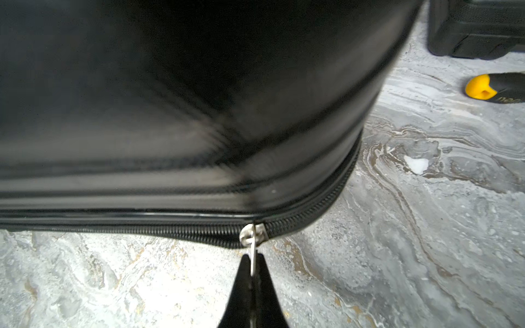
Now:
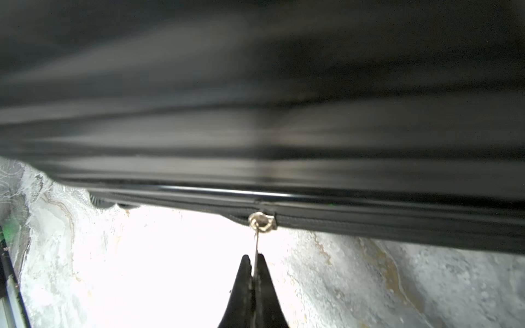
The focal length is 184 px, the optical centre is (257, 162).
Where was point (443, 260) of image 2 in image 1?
[329, 231]
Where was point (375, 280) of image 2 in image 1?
[286, 267]
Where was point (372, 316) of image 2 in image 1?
[289, 301]
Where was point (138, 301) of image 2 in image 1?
out of view
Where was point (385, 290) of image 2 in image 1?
[294, 274]
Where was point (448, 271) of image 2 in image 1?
[333, 239]
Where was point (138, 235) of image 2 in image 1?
[49, 316]
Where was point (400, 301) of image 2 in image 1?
[306, 278]
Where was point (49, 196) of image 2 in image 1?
out of view
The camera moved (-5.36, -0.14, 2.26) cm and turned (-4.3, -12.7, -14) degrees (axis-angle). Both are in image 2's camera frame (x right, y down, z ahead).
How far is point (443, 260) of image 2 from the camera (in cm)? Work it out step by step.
Match in image 1: (329, 231)
Lens distortion: small, but non-square pixels can throw off triangulation
Estimated depth ~ 14.5 cm
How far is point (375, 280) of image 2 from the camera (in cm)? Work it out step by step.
Match in image 1: (286, 267)
Lens distortion: small, but non-square pixels can throw off triangulation
Estimated depth ~ 15.2 cm
